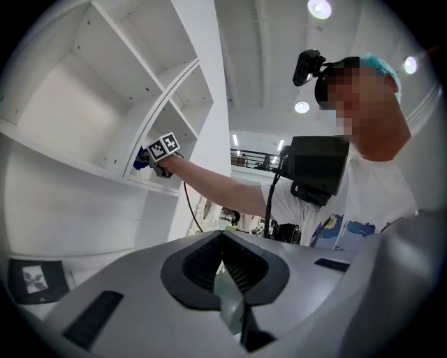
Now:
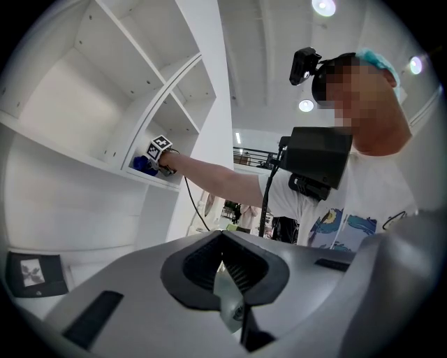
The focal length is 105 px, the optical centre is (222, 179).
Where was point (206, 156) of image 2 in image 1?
[204, 159]
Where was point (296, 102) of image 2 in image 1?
[292, 103]
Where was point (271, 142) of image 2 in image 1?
[268, 144]
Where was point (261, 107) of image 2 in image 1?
[257, 109]
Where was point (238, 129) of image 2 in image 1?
[235, 130]
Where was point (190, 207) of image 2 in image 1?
[188, 211]
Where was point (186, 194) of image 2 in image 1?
[184, 198]
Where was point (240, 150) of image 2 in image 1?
[237, 152]
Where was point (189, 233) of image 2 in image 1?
[189, 234]
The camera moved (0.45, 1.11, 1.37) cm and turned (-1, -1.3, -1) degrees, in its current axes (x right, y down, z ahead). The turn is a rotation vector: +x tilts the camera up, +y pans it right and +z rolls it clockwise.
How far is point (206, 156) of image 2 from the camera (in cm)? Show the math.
Match in image 1: (204, 159)
Lens distortion: small
Corrected for the turn = (204, 159) rotated by (1, 1.3, 1) degrees = (207, 157)
Shift in x = 207 - 206 = 1 px, too small to triangulate
Estimated depth ≈ 116.6 cm
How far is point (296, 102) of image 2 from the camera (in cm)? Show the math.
Match in image 1: (292, 103)
Lens distortion: too large to triangulate
Estimated depth ≈ 331.1 cm
